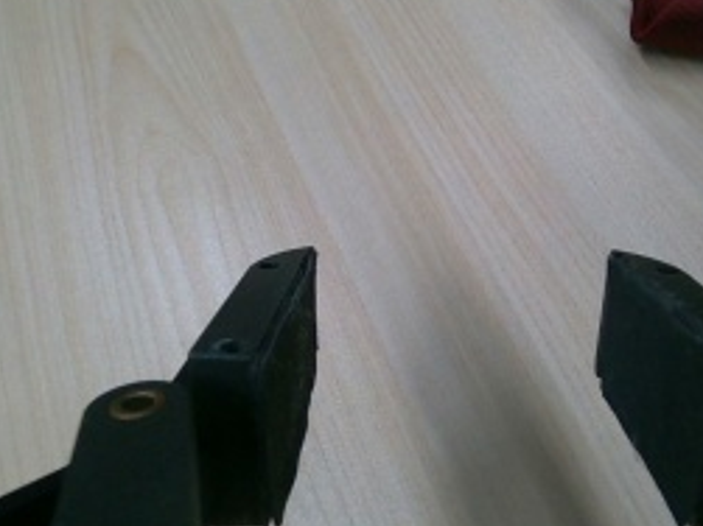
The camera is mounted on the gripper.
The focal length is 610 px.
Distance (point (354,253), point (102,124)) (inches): 3.7
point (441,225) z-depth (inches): 6.1
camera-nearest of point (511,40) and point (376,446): point (376,446)
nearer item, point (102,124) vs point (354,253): point (354,253)
